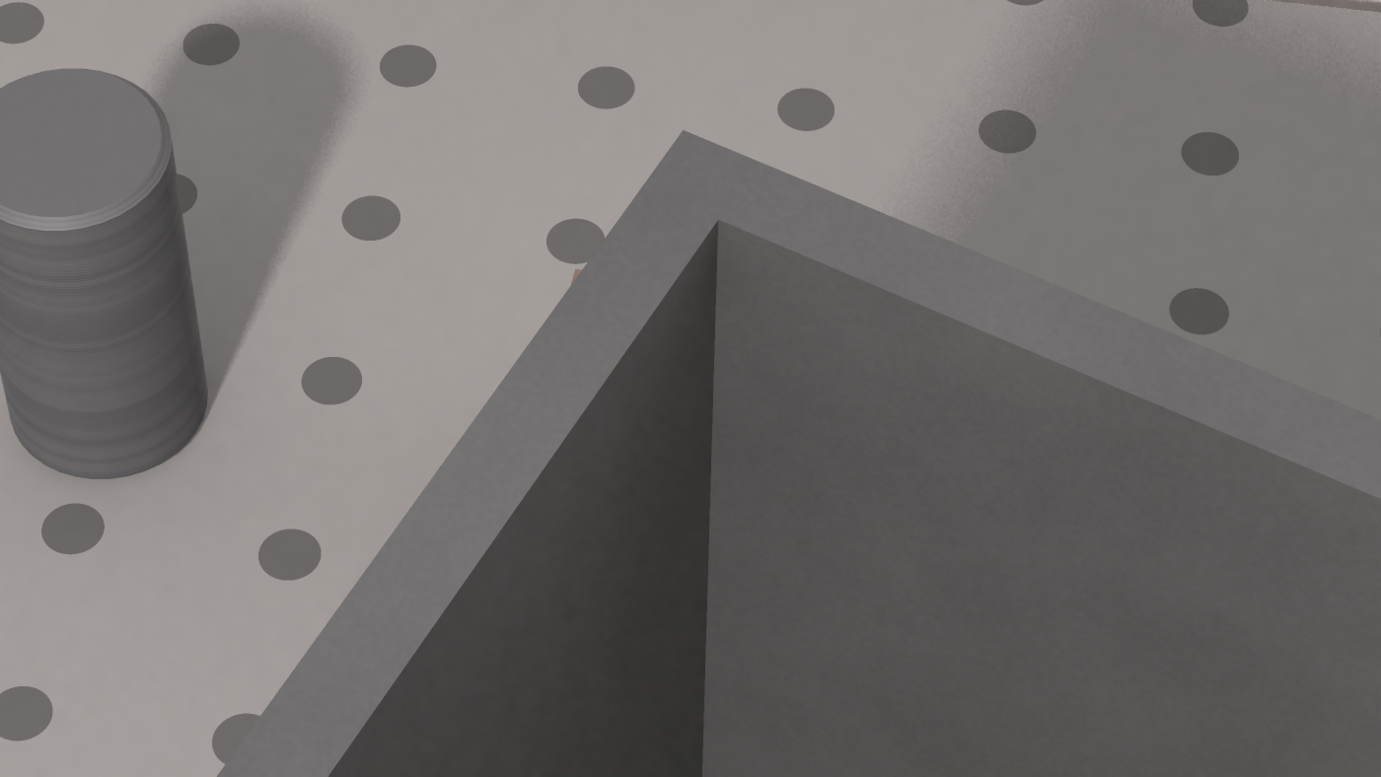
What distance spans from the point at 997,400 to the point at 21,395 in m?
0.22

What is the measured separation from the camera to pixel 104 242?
0.54 m

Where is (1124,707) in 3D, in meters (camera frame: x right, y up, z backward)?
(0.048, -0.035, -0.421)

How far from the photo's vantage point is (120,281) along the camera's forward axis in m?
0.55

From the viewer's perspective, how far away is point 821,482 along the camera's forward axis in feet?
1.37

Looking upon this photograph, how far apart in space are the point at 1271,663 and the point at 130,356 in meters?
0.22

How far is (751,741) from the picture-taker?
0.47 m

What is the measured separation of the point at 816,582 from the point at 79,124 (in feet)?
0.53

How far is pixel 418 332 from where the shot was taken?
60.1 cm

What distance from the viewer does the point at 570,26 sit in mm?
641

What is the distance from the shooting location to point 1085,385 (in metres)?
0.38

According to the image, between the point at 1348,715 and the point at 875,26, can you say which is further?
the point at 875,26

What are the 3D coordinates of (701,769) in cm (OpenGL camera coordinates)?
(0.1, -4.7, -47.7)

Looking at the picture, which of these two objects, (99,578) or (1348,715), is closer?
(1348,715)

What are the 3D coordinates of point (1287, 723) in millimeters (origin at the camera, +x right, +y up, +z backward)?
(64, -36, -407)

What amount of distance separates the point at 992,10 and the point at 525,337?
104 mm

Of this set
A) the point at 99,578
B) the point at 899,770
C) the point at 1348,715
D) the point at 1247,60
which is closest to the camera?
the point at 1348,715

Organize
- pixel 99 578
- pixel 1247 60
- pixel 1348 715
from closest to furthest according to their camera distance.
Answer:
pixel 1348 715 → pixel 99 578 → pixel 1247 60

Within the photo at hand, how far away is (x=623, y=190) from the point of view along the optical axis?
2.032 ft

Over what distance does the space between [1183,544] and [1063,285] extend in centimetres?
21.8

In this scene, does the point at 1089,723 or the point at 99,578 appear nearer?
the point at 1089,723

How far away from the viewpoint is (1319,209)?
2.031 feet

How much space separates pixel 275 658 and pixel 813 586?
0.495 ft
